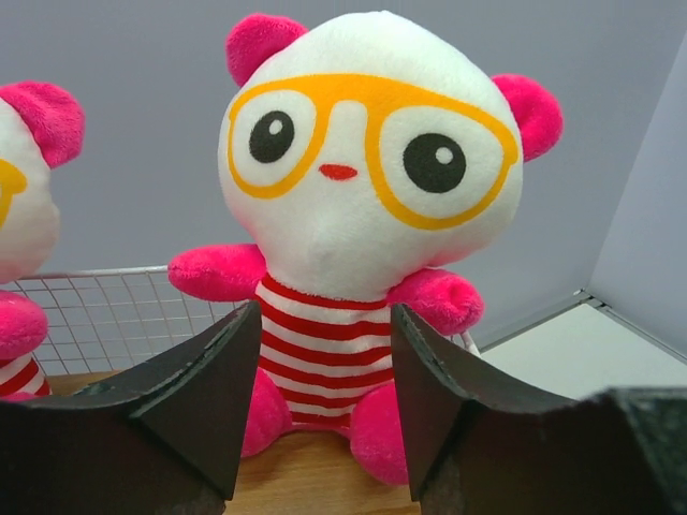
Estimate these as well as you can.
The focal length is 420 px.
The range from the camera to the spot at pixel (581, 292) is 98 cm.
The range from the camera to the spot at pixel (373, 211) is 15 cm.
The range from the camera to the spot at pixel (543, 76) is 60 cm.
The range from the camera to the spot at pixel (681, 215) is 77 cm.
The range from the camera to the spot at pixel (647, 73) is 70 cm.
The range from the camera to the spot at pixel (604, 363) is 78 cm.
